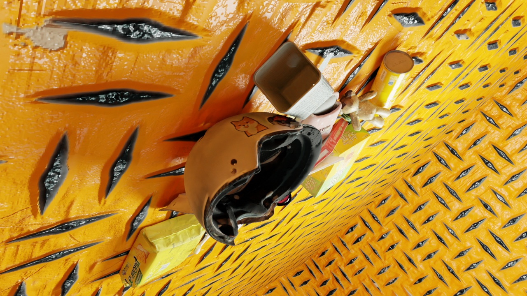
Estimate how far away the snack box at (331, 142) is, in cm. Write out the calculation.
Opposite edges: (343, 118), (316, 166)
Actual size ≈ 14.0 cm
Size in the image = sqrt((343 - 316)^2 + (166 - 118)^2) = 55 px
Focal length ≈ 380 px
Distance from the camera = focal length * actual size / size in the image = 380 * 14.0 / 55 = 96.7 cm
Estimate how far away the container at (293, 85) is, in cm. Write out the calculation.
Opposite edges: (268, 58), (316, 110)
Actual size ≈ 11.9 cm
Size in the image = sqrt((316 - 268)^2 + (110 - 58)^2) = 71 px
Distance from the camera = focal length * actual size / size in the image = 380 * 11.9 / 71 = 63.7 cm
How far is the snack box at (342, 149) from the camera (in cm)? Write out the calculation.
Opposite edges: (363, 128), (311, 195)
Actual size ≈ 25.4 cm
Size in the image = sqrt((363 - 311)^2 + (195 - 128)^2) = 85 px
Distance from the camera = focal length * actual size / size in the image = 380 * 25.4 / 85 = 113.6 cm
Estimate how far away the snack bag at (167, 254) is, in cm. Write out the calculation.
Opposite edges: (119, 274), (202, 226)
Actual size ≈ 23.4 cm
Size in the image = sqrt((202 - 119)^2 + (274 - 226)^2) = 96 px
Distance from the camera = focal length * actual size / size in the image = 380 * 23.4 / 96 = 92.6 cm
